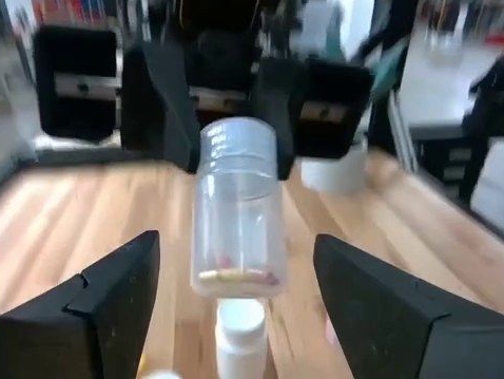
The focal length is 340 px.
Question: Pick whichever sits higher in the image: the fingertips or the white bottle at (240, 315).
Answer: the fingertips

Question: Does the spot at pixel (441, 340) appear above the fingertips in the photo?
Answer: no

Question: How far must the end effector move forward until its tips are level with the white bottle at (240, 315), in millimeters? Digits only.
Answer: 112

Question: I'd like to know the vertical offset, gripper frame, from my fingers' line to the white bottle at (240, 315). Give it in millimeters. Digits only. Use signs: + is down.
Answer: 118

